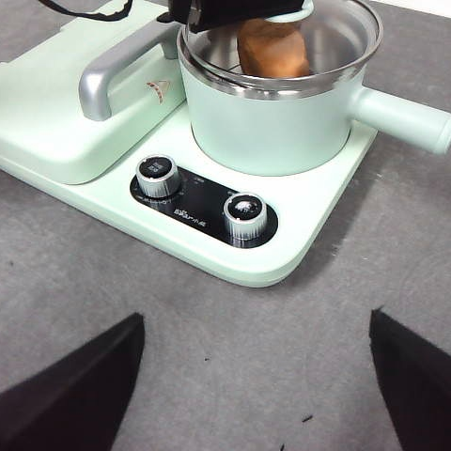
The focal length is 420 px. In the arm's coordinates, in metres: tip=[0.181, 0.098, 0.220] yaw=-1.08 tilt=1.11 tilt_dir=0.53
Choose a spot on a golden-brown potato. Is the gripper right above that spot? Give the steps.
Golden-brown potato: pixel (272, 48)
Where the gripper would land: below the picture
Offset right in the picture ≈ 0.007 m
Offset up in the picture ≈ 0.276 m
Picture right, in the arm's axes = (cos(yaw), sin(yaw)) = (cos(-1.08), sin(-1.08)) = (0.471, -0.882)
Picture up, in the arm's axes = (-sin(yaw), cos(yaw)) = (0.882, 0.471)
Move = offset right · picture right + offset up · picture up = 0.007 · (0.471, -0.882) + 0.276 · (0.882, 0.471) = (0.247, 0.124) m
Target = tip + move = (0.181, 0.098) + (0.247, 0.124) = (0.428, 0.222) m
Length of the move = √(0.247² + 0.124²) = 0.276 m
Lined up (within 0.02 m)? 0.276 ≥ 0.02, so no
